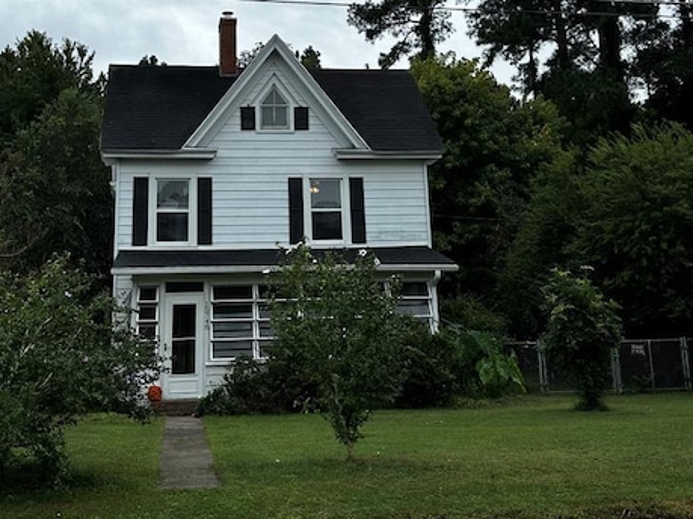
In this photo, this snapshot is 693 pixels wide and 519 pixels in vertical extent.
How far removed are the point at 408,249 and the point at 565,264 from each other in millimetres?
6908

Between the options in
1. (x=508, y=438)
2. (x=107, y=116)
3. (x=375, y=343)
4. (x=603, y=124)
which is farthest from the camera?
(x=603, y=124)

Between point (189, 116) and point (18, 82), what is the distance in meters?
20.2

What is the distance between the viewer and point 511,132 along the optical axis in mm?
33514

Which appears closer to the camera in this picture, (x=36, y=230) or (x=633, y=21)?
(x=36, y=230)

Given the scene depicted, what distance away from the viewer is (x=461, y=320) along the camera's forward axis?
72.7 ft

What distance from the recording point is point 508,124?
110 ft

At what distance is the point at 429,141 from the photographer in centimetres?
2133

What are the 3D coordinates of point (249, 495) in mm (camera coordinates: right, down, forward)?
(-921, 2250, 7678)

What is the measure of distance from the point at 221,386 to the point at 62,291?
9.13 m

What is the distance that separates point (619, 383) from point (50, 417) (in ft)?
54.4

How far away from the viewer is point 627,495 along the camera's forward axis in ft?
25.2

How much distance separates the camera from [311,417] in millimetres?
15759

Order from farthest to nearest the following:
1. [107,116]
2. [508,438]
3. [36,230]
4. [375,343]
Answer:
[36,230]
[107,116]
[508,438]
[375,343]

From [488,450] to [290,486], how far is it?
3.30 metres

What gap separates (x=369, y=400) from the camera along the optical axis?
9.61 metres

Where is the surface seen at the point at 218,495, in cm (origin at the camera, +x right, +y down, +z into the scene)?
(-123, 226, 770)

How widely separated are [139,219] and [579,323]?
10359 millimetres

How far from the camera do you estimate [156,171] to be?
19.7m

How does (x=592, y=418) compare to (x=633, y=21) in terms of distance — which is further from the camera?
(x=633, y=21)

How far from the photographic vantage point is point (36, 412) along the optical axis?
7765 mm

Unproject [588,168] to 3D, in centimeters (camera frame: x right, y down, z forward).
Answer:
(785, -297, 2683)

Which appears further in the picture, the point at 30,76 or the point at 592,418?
the point at 30,76
